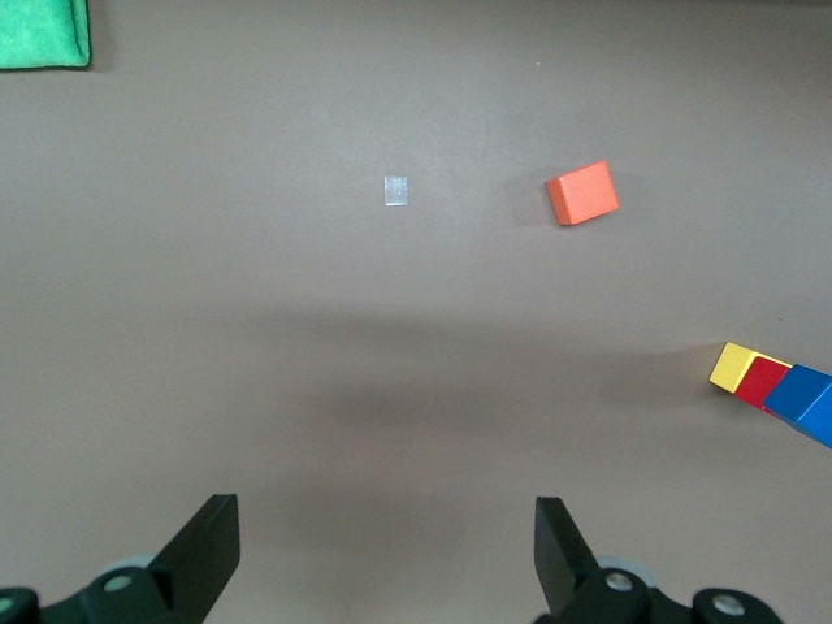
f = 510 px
(1) Straight-line distance, gripper fingertips to the orange cube?
Solution: 16.3in.
(2) The blue block: still ahead of the fingertips after they advance 20in in the direction they face? True or false?
Solution: False.
(3) Would the gripper have to move left or right to meet the blue block?
Solution: Right.
